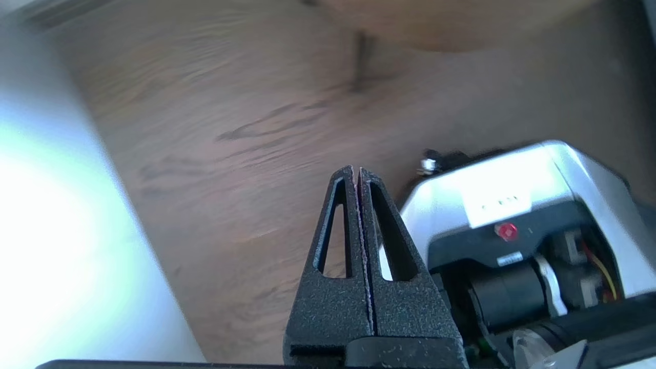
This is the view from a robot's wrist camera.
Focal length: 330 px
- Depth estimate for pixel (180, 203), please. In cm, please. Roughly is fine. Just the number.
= 81
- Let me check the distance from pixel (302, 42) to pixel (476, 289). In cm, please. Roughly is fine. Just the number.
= 64
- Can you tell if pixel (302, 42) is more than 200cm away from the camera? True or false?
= False.
